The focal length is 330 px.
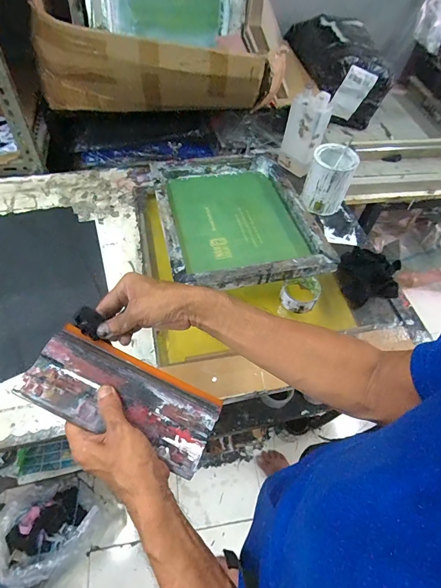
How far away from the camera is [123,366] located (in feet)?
1.288

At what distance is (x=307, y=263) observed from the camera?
68.6 cm

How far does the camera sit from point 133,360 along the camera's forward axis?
0.404m

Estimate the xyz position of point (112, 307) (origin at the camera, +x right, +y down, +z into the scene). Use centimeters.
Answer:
(-13.0, 1.6, 39.7)

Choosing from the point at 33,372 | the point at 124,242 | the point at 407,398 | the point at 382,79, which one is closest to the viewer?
the point at 407,398

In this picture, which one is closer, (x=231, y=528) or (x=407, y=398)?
(x=407, y=398)

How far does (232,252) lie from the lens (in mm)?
751

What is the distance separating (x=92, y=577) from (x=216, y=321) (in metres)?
1.187

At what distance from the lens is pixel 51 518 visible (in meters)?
1.016

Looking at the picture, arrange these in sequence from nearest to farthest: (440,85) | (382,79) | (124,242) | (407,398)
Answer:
(407,398)
(124,242)
(382,79)
(440,85)

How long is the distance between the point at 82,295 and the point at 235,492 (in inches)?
36.87

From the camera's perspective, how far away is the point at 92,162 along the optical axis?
44.52 inches

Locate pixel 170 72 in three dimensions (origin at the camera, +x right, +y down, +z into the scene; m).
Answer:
(-0.120, -0.530, 0.789)

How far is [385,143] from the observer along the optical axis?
39.47 inches

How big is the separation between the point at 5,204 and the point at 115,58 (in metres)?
0.444

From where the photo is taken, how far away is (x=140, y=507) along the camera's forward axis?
1.017ft

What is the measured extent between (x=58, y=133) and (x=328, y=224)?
2.880 ft

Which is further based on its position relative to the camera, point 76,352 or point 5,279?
point 5,279

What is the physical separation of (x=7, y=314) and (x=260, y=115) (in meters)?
0.943

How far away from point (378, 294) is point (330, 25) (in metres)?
0.901

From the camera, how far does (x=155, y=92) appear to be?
85.4 cm

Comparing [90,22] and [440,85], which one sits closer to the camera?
[90,22]

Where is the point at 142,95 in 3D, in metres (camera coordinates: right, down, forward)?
(-0.205, -0.521, 0.862)
